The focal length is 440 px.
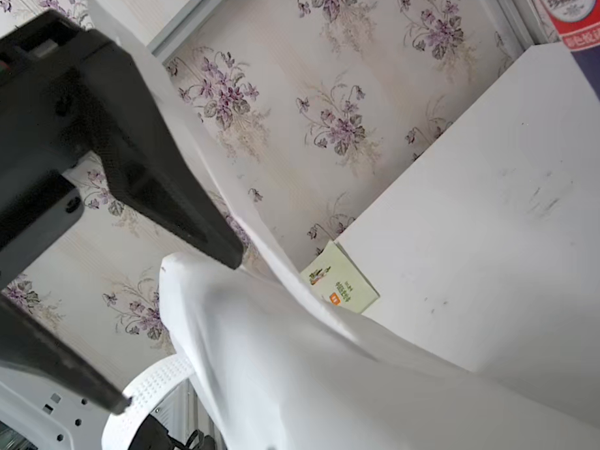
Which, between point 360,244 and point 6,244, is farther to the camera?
point 360,244

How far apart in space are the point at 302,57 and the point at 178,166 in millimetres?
602

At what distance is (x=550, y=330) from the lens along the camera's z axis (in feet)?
1.178

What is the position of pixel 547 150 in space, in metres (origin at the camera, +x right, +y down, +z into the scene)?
(0.279, -0.078, 0.523)

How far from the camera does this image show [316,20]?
0.700 m

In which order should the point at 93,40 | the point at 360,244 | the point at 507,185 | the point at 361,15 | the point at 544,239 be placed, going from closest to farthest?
1. the point at 93,40
2. the point at 544,239
3. the point at 507,185
4. the point at 360,244
5. the point at 361,15

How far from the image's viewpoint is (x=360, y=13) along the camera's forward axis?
0.711m

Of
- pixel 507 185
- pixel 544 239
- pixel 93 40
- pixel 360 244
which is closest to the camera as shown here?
pixel 93 40

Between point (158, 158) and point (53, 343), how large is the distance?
0.208 ft

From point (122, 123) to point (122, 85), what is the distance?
0.038ft

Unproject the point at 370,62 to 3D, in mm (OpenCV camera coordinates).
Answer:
(110, -244, 730)

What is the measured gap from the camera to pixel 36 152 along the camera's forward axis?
149 millimetres

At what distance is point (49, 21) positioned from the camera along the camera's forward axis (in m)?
0.143

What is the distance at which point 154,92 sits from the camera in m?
0.146

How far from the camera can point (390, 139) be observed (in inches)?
30.09

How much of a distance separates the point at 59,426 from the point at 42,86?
0.362m

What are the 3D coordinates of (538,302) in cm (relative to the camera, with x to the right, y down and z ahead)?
(20.1, 6.3, 38.4)

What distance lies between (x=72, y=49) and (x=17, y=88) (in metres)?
0.021

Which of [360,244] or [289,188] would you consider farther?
[289,188]

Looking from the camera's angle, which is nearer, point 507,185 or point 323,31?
point 507,185

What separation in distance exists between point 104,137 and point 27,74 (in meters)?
0.033

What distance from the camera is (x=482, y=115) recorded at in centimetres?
68.1

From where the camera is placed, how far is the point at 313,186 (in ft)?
2.473
